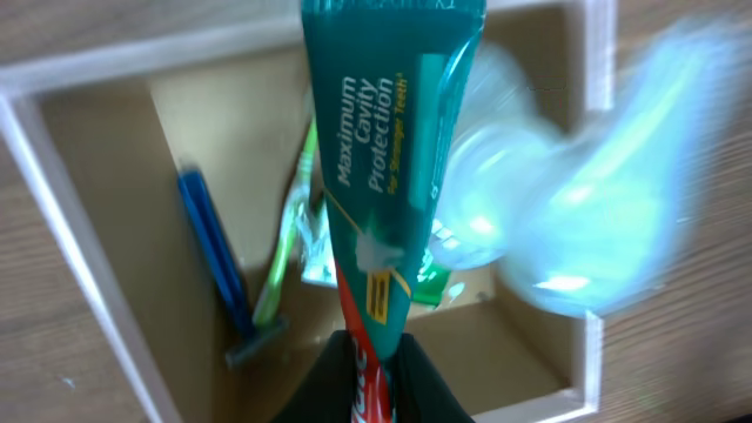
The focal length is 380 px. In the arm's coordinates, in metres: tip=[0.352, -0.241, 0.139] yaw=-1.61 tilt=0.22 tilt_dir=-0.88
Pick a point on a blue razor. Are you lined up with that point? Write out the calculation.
Blue razor: at (217, 270)
Spot straight below the gripper: (374, 347)
Offset right in the picture ≈ -0.071 m
Offset up in the picture ≈ -0.042 m (measured in the arm's xy plane; from this camera angle, the point appears above the landing spot)
Picture right, in the arm's axes = (cos(yaw), sin(yaw)) = (cos(-1.61), sin(-1.61)) = (-0.039, -0.999)
Picture up, in the arm's axes = (-sin(yaw), cos(yaw)) = (0.999, -0.039)
Move = offset right · picture right + offset up · picture up = -0.071 · (-0.039, -0.999) + (-0.042) · (0.999, -0.039) = (-0.039, 0.073) m
New position = tip + move = (0.352, -0.241) + (-0.039, 0.073) = (0.313, -0.168) m
Distance to move = √((-0.039)² + 0.073²) = 0.083 m
Lined up (within 0.02 m)? 0.083 ≥ 0.02, so no
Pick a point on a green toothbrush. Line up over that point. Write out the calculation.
Green toothbrush: at (288, 235)
Spot straight below the gripper: (374, 347)
Offset right in the picture ≈ -0.029 m
Offset up in the picture ≈ -0.022 m (measured in the arm's xy plane; from this camera angle, the point appears above the landing spot)
Picture right, in the arm's axes = (cos(yaw), sin(yaw)) = (cos(-1.61), sin(-1.61)) = (-0.039, -0.999)
Picture up, in the arm's axes = (-sin(yaw), cos(yaw)) = (0.999, -0.039)
Move = offset right · picture right + offset up · picture up = -0.029 · (-0.039, -0.999) + (-0.022) · (0.999, -0.039) = (-0.021, 0.030) m
New position = tip + move = (0.352, -0.241) + (-0.021, 0.030) = (0.331, -0.211) m
Distance to move = √((-0.021)² + 0.030²) = 0.037 m
Lined up before the move (within 0.02 m)? 0.037 ≥ 0.02, so no
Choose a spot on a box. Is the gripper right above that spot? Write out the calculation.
Box: at (505, 341)
Spot straight below the gripper: (374, 347)
Offset right in the picture ≈ 0.104 m
Offset up in the picture ≈ -0.090 m
Picture right, in the arm's axes = (cos(yaw), sin(yaw)) = (cos(-1.61), sin(-1.61)) = (-0.039, -0.999)
Picture up, in the arm's axes = (-sin(yaw), cos(yaw)) = (0.999, -0.039)
Move = offset right · picture right + offset up · picture up = 0.104 · (-0.039, -0.999) + (-0.090) · (0.999, -0.039) = (-0.094, -0.100) m
New position = tip + move = (0.352, -0.241) + (-0.094, -0.100) = (0.258, -0.341) m
Distance to move = √((-0.094)² + (-0.100)²) = 0.137 m
Lined up (within 0.02 m)? 0.137 ≥ 0.02, so no
